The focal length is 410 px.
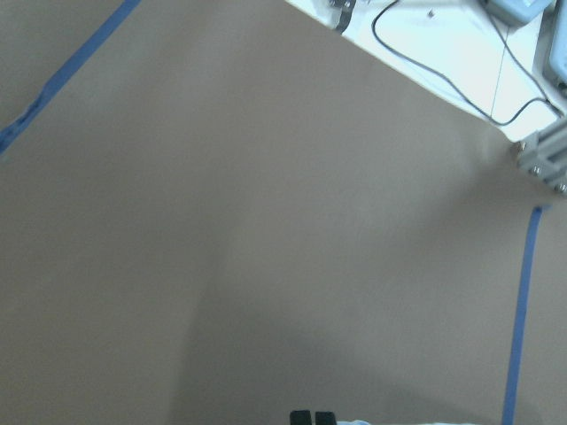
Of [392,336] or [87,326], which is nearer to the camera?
[87,326]

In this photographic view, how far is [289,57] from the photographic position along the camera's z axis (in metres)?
0.360

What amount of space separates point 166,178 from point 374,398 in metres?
0.206

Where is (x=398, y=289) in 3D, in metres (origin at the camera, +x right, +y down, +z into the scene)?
(0.086, 0.056, 0.312)

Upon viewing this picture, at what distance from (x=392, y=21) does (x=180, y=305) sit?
51.5 cm

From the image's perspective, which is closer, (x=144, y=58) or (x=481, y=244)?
(x=144, y=58)

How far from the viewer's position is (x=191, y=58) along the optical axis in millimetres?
327

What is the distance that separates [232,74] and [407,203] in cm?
17.8

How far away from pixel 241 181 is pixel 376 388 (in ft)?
0.563

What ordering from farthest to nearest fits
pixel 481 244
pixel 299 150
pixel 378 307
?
pixel 481 244 → pixel 299 150 → pixel 378 307

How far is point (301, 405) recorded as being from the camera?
0.259 meters

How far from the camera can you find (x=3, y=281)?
9.15 inches

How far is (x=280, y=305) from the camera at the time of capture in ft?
0.913

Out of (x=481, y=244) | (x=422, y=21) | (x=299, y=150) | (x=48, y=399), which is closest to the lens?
(x=48, y=399)

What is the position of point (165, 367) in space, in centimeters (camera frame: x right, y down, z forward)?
(-7.0, 9.0, 24.3)

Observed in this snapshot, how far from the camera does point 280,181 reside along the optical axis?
31.3cm

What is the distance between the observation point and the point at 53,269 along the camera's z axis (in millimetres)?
243

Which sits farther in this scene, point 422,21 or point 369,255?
point 422,21

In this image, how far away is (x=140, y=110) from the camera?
0.974ft

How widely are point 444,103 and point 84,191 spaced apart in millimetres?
330

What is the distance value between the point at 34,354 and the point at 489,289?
1.074 ft

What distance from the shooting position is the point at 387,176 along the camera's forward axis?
0.348 m

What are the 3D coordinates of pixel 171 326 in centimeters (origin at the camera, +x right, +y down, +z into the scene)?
(-6.9, 6.8, 25.2)
